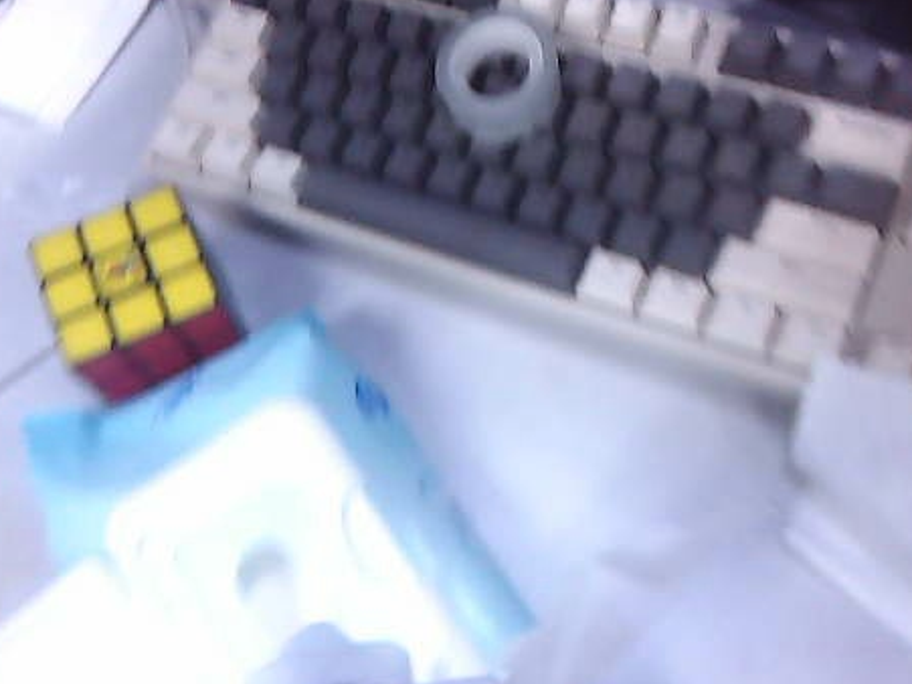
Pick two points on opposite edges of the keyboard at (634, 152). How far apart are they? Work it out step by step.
Real size ≈ 13.1 cm
Opposite edges: (594, 328), (669, 2)
Size in the image = sqrt((669 - 594)^2 + (328 - 2)^2) = 335 px
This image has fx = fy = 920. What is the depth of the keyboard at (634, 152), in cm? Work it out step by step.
Distance = focal length * real size / size in the image = 920 * 13.1 / 335 = 36.0 cm
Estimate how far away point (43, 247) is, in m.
0.339
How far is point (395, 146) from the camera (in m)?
0.372
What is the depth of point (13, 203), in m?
0.423
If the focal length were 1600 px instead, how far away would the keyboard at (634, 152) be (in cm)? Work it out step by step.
Distance = focal length * real size / size in the image = 1600 * 13.1 / 335 = 62.6 cm
